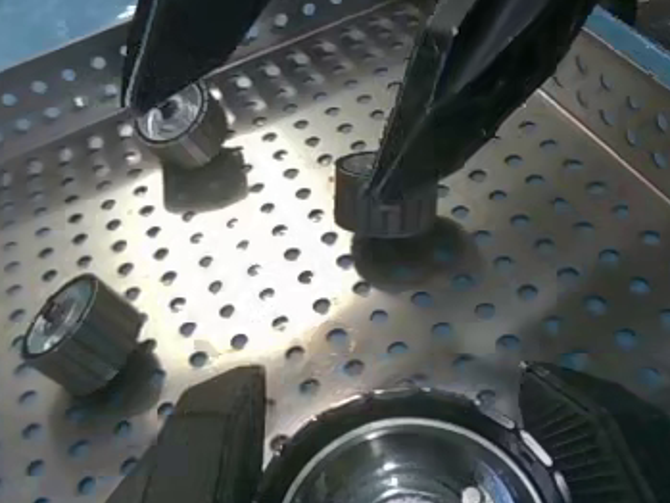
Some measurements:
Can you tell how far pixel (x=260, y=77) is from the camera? 357 millimetres
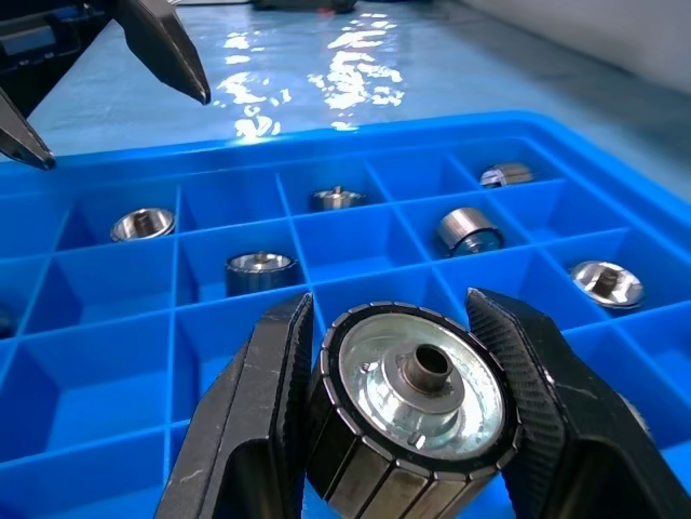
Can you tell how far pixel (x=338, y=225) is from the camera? 216 millimetres
